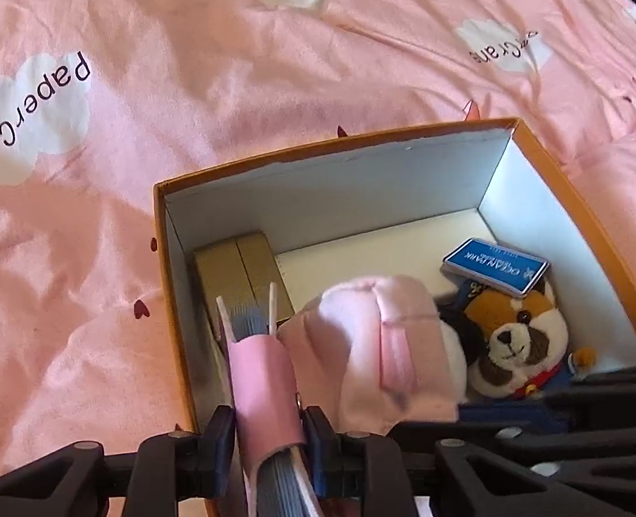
the orange box located at (333, 150) distance from lens: 22.0cm
the rumpled pink quilt located at (40, 246) camera distance: 27.2cm
closer to camera (point (603, 62) vs the brown carton located at (240, 275)): the brown carton located at (240, 275)
the pink notebook located at (266, 391) distance from viewpoint: 12.5cm
sensor-to-point (155, 161) distance: 30.4cm
point (508, 133) depth (from camera): 24.7cm
real distance point (352, 473) to the brown carton located at (240, 275): 15.4cm
